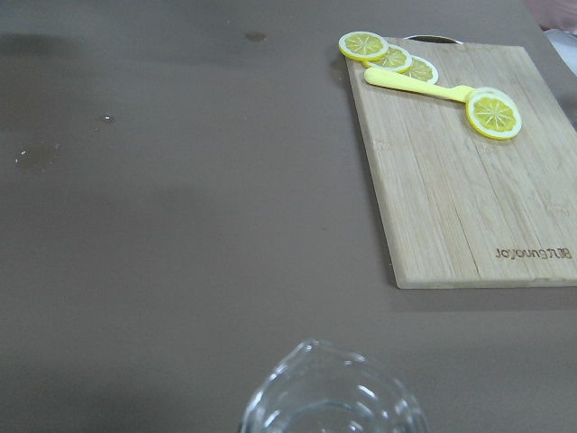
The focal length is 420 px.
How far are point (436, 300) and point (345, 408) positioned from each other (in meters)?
0.116

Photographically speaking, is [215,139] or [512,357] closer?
[512,357]

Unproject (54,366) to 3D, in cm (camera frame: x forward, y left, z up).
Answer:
(27.5, 15.6, -10.0)

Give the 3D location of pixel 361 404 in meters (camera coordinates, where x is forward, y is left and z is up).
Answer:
(0.285, -0.049, -0.129)

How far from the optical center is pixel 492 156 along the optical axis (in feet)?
1.368

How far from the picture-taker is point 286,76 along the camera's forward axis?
0.477m

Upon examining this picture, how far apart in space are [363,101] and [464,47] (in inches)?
7.40

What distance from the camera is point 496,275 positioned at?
33.9cm

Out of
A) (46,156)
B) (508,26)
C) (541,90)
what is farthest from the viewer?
(508,26)

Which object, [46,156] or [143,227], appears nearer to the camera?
[143,227]

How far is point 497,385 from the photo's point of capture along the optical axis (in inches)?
12.00

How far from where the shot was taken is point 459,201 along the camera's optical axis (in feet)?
1.243

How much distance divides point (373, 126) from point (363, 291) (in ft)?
0.576

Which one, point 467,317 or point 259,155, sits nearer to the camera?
point 467,317

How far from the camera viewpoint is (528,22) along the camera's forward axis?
616 millimetres

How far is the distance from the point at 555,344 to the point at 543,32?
484 mm

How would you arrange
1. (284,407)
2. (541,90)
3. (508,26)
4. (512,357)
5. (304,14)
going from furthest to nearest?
(508,26), (304,14), (541,90), (512,357), (284,407)

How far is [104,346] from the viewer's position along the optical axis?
0.286 meters

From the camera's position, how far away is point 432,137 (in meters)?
0.422

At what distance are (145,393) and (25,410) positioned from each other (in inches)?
2.83

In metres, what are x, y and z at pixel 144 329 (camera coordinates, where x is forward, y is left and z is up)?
(0.296, 0.103, -0.081)

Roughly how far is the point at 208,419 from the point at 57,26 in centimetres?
45.9

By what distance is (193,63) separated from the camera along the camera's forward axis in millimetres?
470
